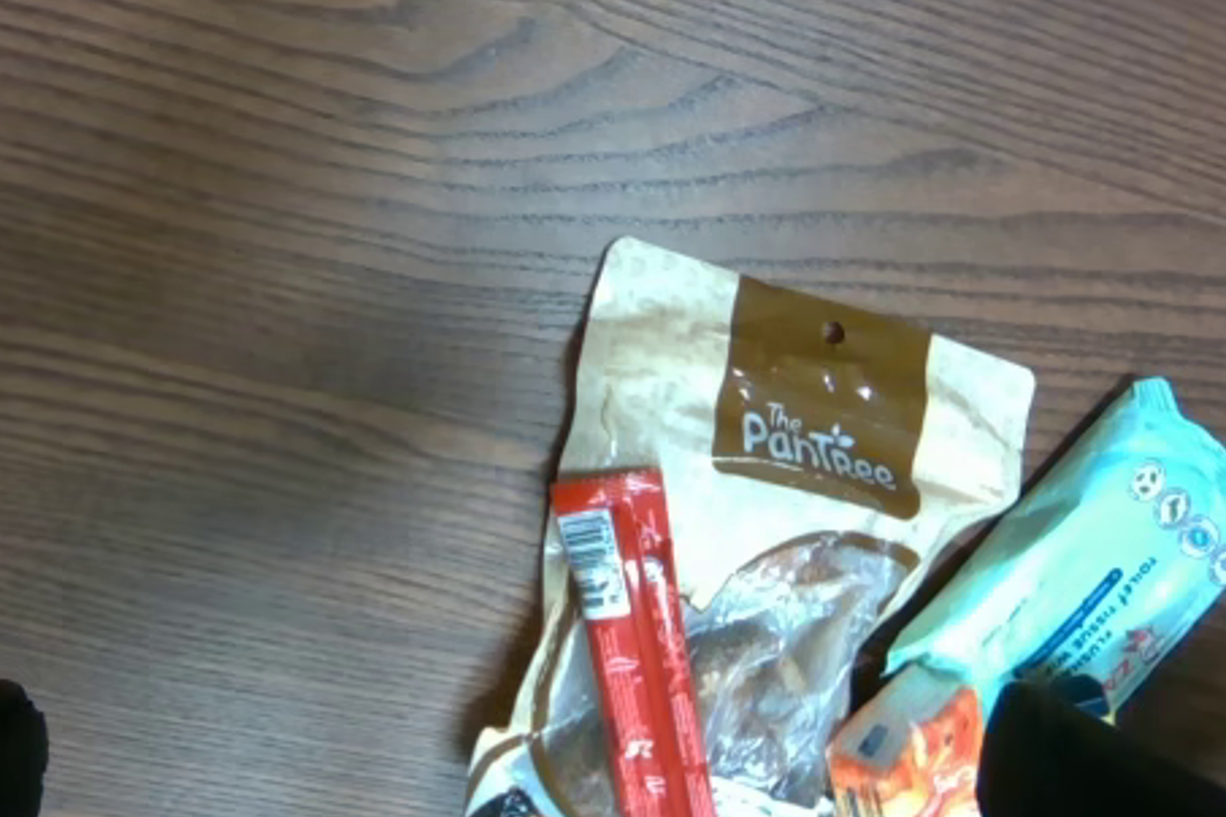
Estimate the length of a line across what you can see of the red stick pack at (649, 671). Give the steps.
True size: about 2.8 cm
Opposite edges: (598, 680), (689, 665)
Size in the image = sqrt((689 - 598)^2 + (680 - 665)^2) = 92 px
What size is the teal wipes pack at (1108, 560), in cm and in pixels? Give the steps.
True size: about 11.9 cm
Opposite edges: (982, 697), (1218, 443)
Size in the image = sqrt((1218 - 982)^2 + (697 - 443)^2) = 347 px
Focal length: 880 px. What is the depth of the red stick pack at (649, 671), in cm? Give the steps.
Depth = focal length * true size / size in the image = 880 * 2.8 / 92 = 26.8 cm
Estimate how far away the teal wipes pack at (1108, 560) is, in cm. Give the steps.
Depth = focal length * true size / size in the image = 880 * 11.9 / 347 = 30.2 cm
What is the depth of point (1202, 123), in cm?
28.2
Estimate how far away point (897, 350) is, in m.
0.281
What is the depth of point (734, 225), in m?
0.272
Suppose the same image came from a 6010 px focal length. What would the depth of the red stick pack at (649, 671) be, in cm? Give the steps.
Depth = focal length * true size / size in the image = 6010 * 2.8 / 92 = 182.9 cm
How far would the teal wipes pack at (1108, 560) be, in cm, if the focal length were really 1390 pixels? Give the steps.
Depth = focal length * true size / size in the image = 1390 * 11.9 / 347 = 47.7 cm
